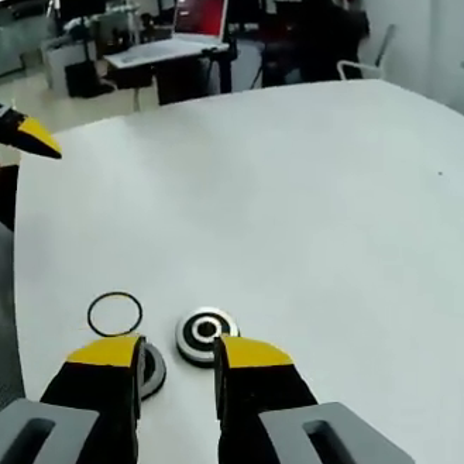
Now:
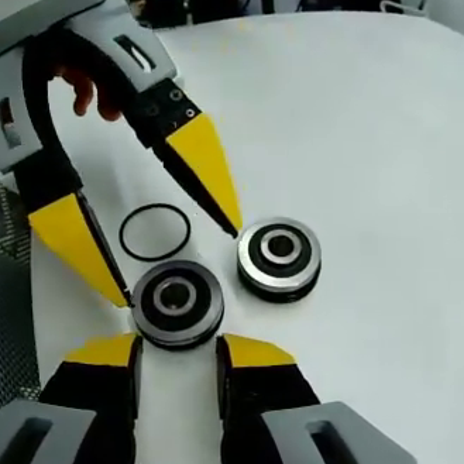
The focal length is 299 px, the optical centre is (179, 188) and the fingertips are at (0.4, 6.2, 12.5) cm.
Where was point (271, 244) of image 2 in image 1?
[200, 328]
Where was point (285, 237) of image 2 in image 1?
[211, 323]
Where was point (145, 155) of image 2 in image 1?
[107, 247]
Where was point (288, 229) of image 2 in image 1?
[214, 316]
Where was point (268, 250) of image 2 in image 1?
[197, 332]
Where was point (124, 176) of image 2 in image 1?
[89, 266]
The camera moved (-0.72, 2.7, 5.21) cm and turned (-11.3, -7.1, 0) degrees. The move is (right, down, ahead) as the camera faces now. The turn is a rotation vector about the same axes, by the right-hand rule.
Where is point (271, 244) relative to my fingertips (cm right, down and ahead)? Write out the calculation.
Same point in image 1: (200, 328)
Lens distortion: large, but it has little effect on this depth
Corrected for the turn = (200, 328) rotated by (11.3, 7.1, 0) degrees = (235, 263)
Shift in x = 235 - 271 = -36 px
Pixels from centre = 235 - 179 = 56 px
Depth = (focal length * move right - pixels from centre * move ahead) / shift = (299 * (-0.72) - 56 * 5.21) / (-36) = (-215.28 - 291.76) / (-36) = -507.04 / (-36) = 14.1 cm
Right of the camera: about 4.6 cm
Down from the camera: about 2.8 cm
From the fingertips = (right, down, depth) - fingertips = (4.6, 2.8, 14.1) - (0.4, 6.2, 12.5) = (4.2, -3.4, 1.6) cm
Between the fingers? no
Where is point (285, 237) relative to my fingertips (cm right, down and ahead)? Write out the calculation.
Same point in image 1: (211, 323)
Lens distortion: large, but it has little effect on this depth
Corrected for the turn = (211, 323) rotated by (11.3, 7.1, 0) degrees = (246, 259)
Shift in x = 246 - 285 = -39 px
Pixels from centre = 246 - 179 = 67 px
Depth = (focal length * move right - pixels from centre * move ahead) / shift = (299 * (-0.72) - 67 * 5.21) / (-39) = (-215.28 - 349.07) / (-39) = -564.35 / (-39) = 14.5 cm
Right of the camera: about 5.5 cm
Down from the camera: about 2.5 cm
From the fingertips = (right, down, depth) - fingertips = (5.5, 2.5, 14.5) - (0.4, 6.2, 12.5) = (5.1, -3.7, 2.0) cm
Between the fingers? no
